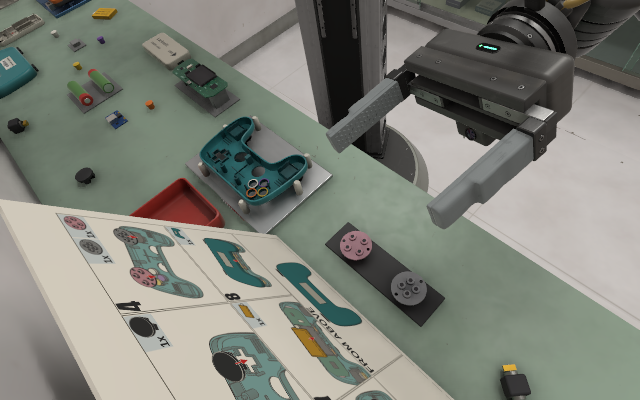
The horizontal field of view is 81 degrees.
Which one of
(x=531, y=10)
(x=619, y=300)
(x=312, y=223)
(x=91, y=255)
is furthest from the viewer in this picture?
(x=619, y=300)

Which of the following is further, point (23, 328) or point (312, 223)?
point (312, 223)

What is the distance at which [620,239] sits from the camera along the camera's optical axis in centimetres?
129.9

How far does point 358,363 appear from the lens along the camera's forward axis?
0.316m

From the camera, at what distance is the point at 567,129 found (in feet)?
5.203

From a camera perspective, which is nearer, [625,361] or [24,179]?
[625,361]

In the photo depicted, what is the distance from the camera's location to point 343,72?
1.057 metres

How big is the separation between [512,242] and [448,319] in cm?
108.5

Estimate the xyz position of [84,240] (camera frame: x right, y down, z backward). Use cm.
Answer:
(-15.4, 2.7, -24.7)

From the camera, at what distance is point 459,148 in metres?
1.609

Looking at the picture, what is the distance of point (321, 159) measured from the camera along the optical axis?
0.560 m

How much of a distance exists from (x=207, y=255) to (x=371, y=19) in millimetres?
784

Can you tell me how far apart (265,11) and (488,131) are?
2.134 metres

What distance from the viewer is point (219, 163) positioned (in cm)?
55.4

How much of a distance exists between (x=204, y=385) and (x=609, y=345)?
15.55 inches

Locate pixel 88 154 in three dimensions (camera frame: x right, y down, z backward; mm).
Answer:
(-391, -77, -637)

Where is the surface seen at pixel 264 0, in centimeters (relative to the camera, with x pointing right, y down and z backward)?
(-30.4, -109.4, -206.7)

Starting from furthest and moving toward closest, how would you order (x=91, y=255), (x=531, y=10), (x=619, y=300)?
(x=619, y=300)
(x=531, y=10)
(x=91, y=255)

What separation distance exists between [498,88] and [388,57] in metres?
1.909

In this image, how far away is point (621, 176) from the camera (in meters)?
1.431

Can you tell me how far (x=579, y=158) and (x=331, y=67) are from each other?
111.5 centimetres

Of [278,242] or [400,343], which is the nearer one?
[400,343]

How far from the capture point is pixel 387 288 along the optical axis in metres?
0.436
